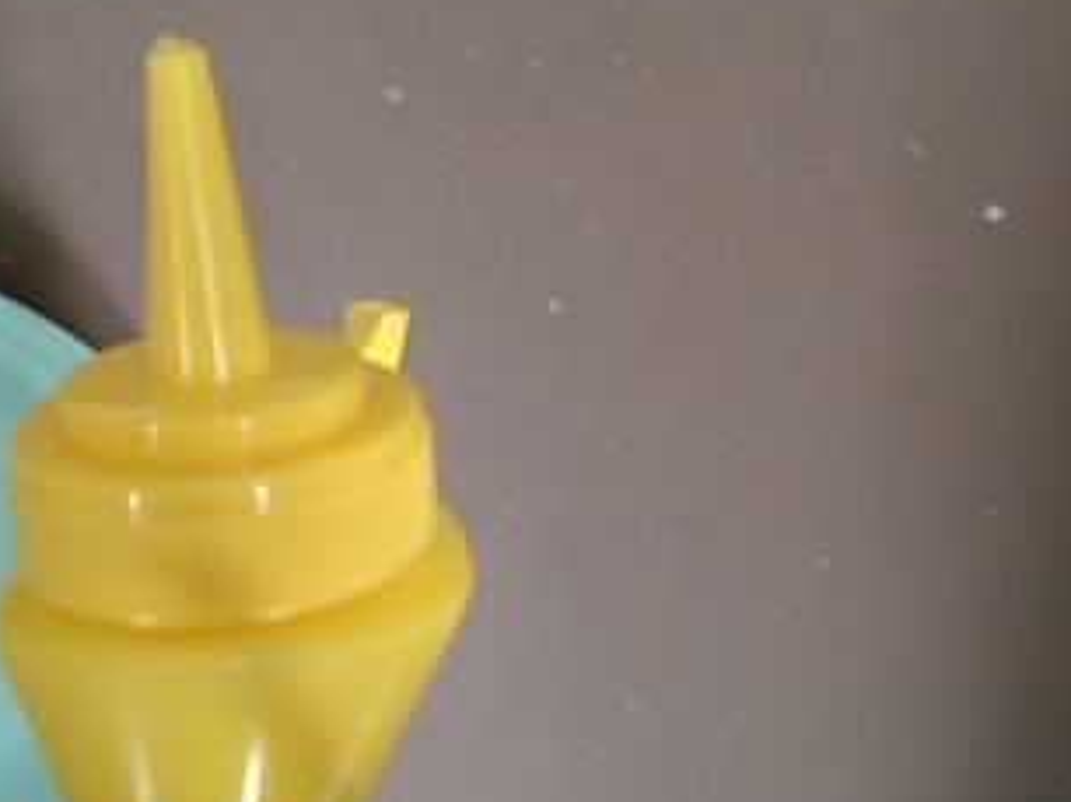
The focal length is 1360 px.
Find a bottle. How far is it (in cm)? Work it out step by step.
Position in the image: (232, 597)
Opposite edges: (5, 584), (408, 715)
Apparent size = sqrt((408 - 5)**2 + (715 - 584)**2) = 424 px
Real size ~ 3.9 cm
Depth = focal length * real size / apparent size = 1360 * 3.9 / 424 = 12.5 cm
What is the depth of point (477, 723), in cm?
40.3
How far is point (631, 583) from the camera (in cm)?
39.1
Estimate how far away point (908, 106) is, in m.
0.334
